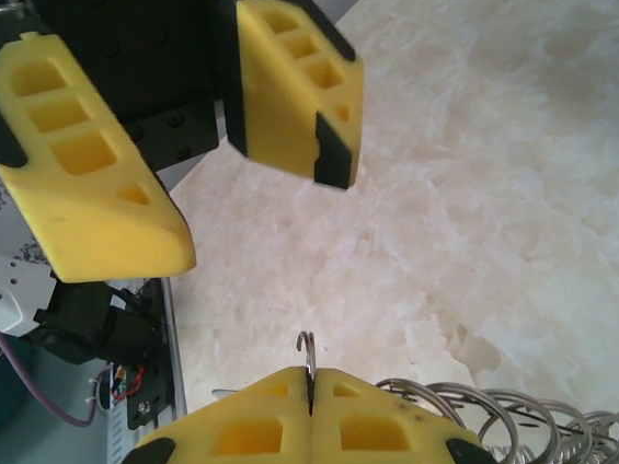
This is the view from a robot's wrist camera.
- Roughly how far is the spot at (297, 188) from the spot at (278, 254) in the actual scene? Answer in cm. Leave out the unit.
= 8.6
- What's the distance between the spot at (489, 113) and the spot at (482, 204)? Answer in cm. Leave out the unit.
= 9.5
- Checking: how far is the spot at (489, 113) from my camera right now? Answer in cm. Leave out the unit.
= 38.5
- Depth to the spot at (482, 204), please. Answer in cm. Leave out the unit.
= 34.7
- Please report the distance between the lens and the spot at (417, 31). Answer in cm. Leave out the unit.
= 50.7
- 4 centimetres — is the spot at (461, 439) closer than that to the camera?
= no
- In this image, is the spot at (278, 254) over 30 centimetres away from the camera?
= yes
